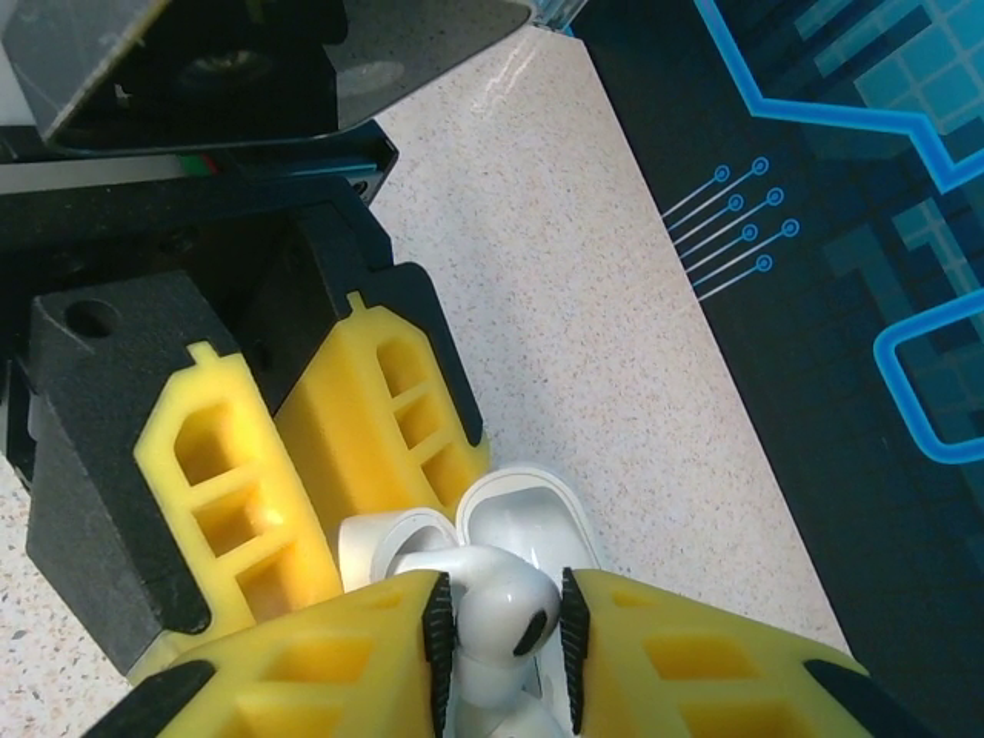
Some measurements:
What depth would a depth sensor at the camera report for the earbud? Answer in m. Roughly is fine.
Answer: 0.09 m.
